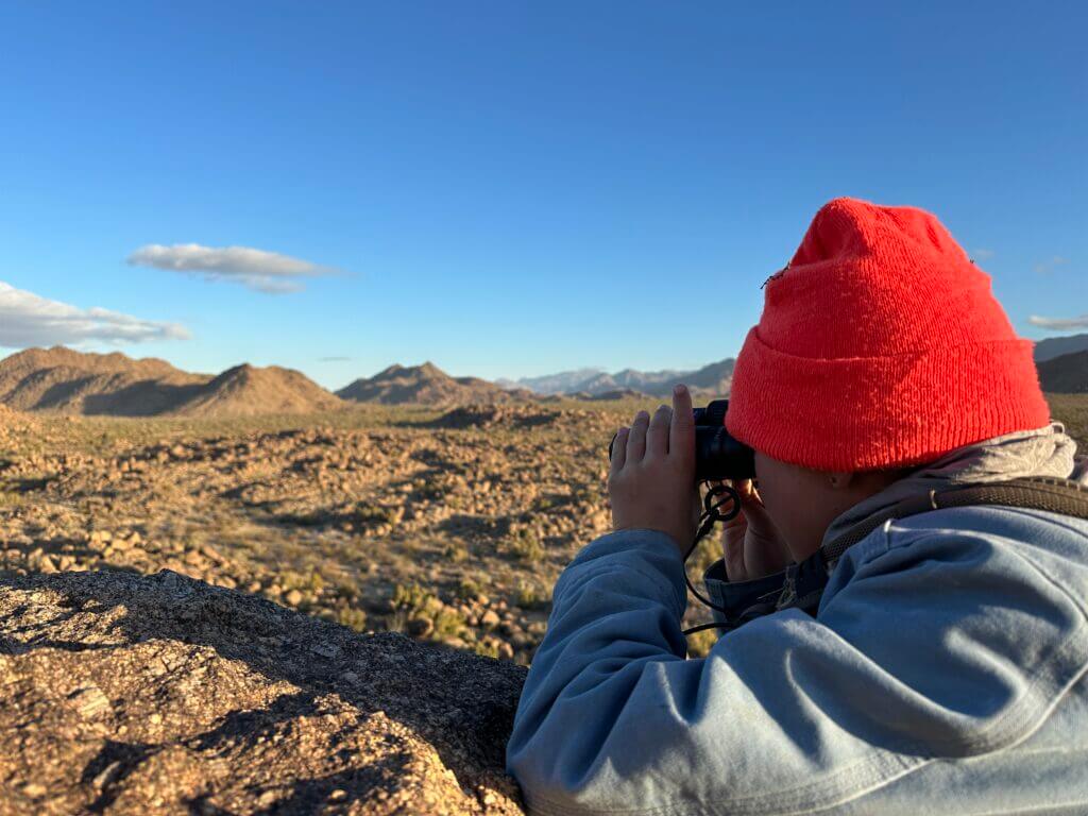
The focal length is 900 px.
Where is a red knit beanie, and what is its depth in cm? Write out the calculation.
Pixel: (880, 349)
Opposite edges: (736, 361), (1029, 342)
Size in pixels = √((1029 − 736)² + (361 − 342)²) = 294 px
True size ≈ 20.3 cm
Depth = focal length × true size / size in pixels = 900 × 20.3 / 294 = 62.1 cm
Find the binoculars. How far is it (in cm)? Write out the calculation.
Pixel: (716, 447)
Opposite edges: (613, 436), (754, 470)
Size in pixels = √((754 − 613)² + (470 − 436)²) = 145 px
True size ≈ 12.2 cm
Depth = focal length × true size / size in pixels = 900 × 12.2 / 145 = 75.7 cm
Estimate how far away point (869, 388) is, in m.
0.61
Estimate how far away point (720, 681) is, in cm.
54.7
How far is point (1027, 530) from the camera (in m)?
0.53
